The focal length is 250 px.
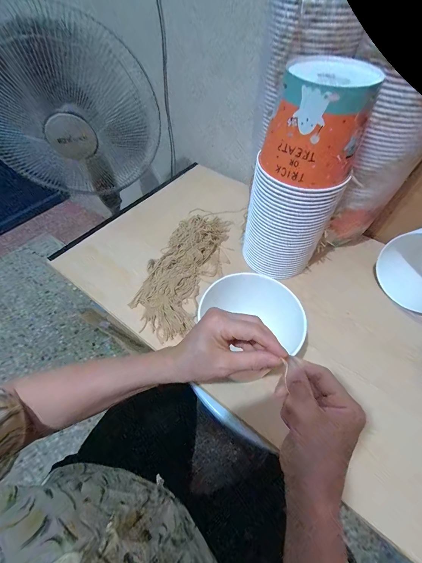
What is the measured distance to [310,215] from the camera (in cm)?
51.3

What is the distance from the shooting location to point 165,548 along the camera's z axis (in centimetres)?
32.3

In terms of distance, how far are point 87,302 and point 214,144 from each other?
97.1cm

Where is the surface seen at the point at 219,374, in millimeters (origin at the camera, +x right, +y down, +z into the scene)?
(10, 105, 282)

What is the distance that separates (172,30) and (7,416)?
1.043 metres

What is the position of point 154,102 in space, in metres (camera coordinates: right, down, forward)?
(-0.193, -0.612, 0.861)

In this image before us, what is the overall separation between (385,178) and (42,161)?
818 mm

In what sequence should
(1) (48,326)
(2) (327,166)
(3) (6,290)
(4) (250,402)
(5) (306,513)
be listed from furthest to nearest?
1. (3) (6,290)
2. (1) (48,326)
3. (4) (250,402)
4. (2) (327,166)
5. (5) (306,513)

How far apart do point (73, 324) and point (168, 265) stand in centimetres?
91.1

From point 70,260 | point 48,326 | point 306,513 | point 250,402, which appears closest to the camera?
point 306,513

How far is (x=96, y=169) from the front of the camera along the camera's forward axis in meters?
0.790

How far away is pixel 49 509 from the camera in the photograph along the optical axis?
226mm

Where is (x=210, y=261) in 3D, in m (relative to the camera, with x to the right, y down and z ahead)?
(0.000, -0.049, 0.626)

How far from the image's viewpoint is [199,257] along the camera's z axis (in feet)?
2.034

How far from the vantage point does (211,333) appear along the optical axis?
28.1 centimetres

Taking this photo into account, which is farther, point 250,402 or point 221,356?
point 250,402

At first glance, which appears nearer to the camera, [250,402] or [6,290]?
[250,402]

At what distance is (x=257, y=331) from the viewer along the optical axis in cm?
28.8

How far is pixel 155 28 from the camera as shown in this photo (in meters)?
0.783

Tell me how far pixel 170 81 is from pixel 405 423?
1.115m

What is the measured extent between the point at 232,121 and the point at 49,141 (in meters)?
0.537

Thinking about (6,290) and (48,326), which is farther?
(6,290)

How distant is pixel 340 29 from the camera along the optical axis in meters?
0.409
